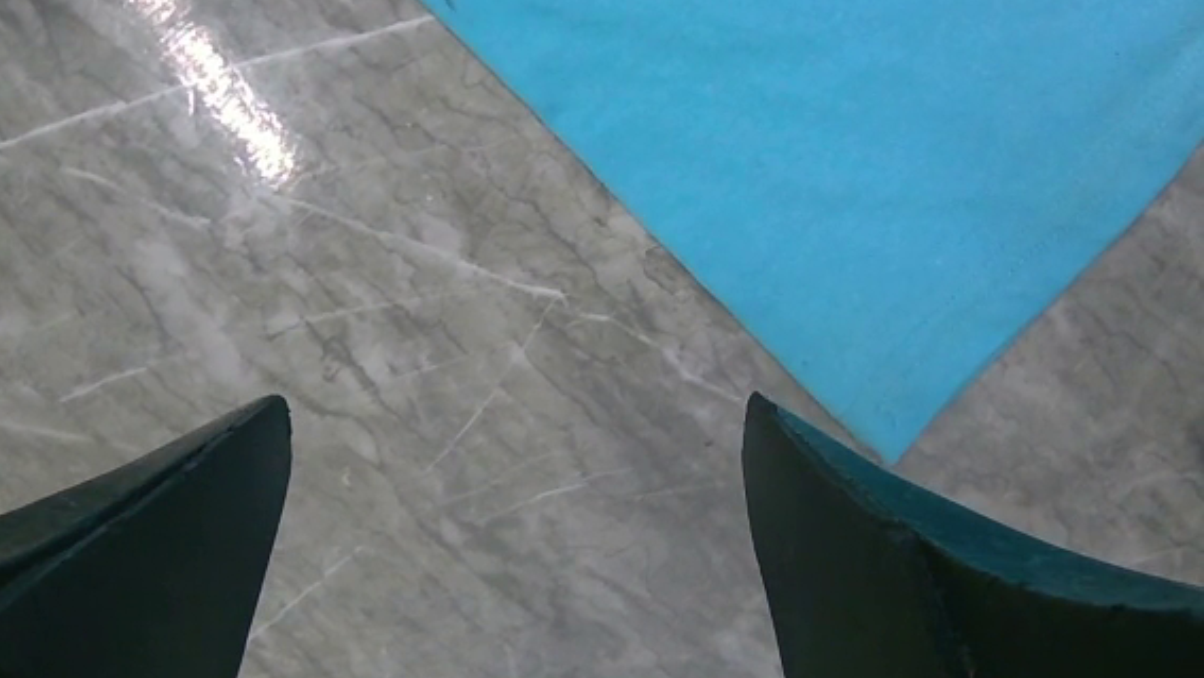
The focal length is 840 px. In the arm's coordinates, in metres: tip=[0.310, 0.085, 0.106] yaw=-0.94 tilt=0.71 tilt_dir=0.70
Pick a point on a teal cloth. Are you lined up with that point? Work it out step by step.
Teal cloth: pixel (875, 58)
Spot straight below the gripper: (544, 321)
Gap right in the picture: about 0.089 m
Gap up in the picture: about 0.074 m
Picture right, in the arm's axes = (cos(yaw), sin(yaw)) = (cos(-0.94), sin(-0.94)) = (0.590, -0.808)
Picture up, in the arm's axes = (-sin(yaw), cos(yaw)) = (0.808, 0.590)
Move = gap right * picture right + gap up * picture up = 0.089 * (0.590, -0.808) + 0.074 * (0.808, 0.590) = (0.112, -0.028) m
Goal = tip + move = (0.310, 0.085) + (0.112, -0.028) = (0.422, 0.057) m
Length of the move = sqrt(0.112^2 + (-0.028)^2) = 0.115 m
Lined up (within 0.02 m)? 0.115 >= 0.02, so no
